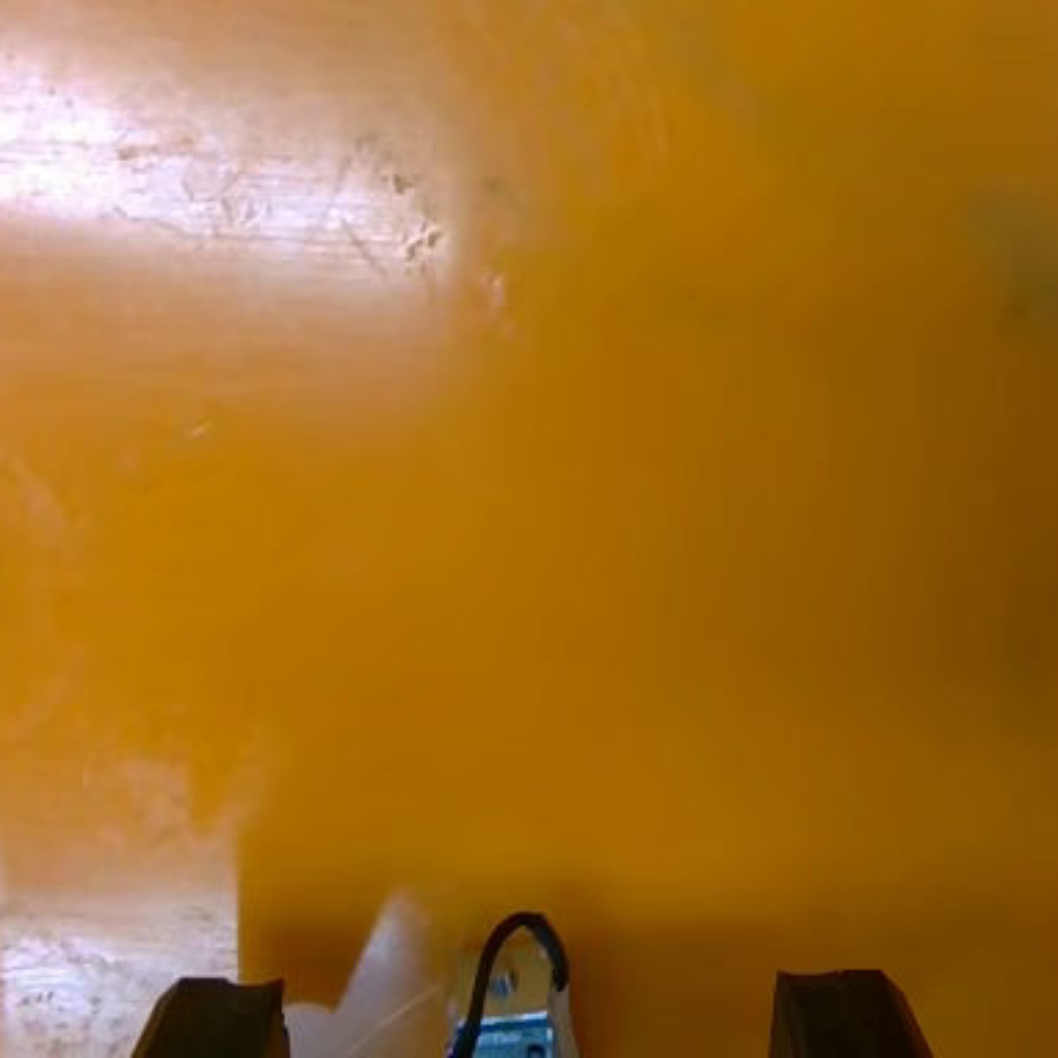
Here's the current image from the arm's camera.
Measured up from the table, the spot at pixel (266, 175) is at 0 millimetres.
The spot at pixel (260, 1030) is 16 millimetres above the table.
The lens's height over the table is 94 millimetres.
